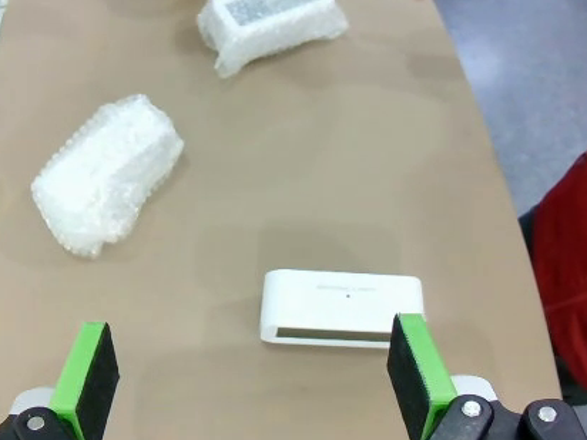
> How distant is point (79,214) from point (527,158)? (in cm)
Best guess: 166.7 centimetres.
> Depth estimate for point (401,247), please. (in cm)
Its depth is about 51.5 centimetres.
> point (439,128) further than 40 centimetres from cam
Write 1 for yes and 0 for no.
1
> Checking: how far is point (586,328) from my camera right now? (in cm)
It's about 58.4 centimetres away.
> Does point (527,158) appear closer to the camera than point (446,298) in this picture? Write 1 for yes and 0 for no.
0
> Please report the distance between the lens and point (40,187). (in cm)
Somewhere near 41.6 centimetres.
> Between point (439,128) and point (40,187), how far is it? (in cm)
approx 42.6 centimetres
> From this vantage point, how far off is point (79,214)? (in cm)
Roughly 41.8 centimetres from the viewpoint.
